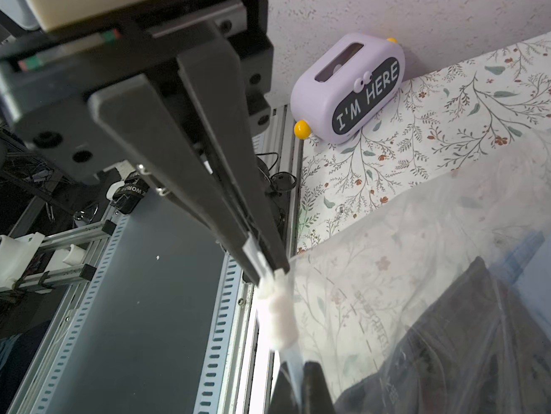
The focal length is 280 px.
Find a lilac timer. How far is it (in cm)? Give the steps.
Pixel: (344, 89)
Opposite edges: (318, 59), (373, 115)
Apparent span = sqrt((373 - 318)**2 + (115 - 59)**2) = 78 px
Real span ~ 13.5 cm
Depth = focal length * real span / apparent span = 280 * 13.5 / 78 = 48.5 cm
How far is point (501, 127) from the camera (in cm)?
41.4
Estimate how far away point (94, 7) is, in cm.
7.8
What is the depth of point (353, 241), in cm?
42.0
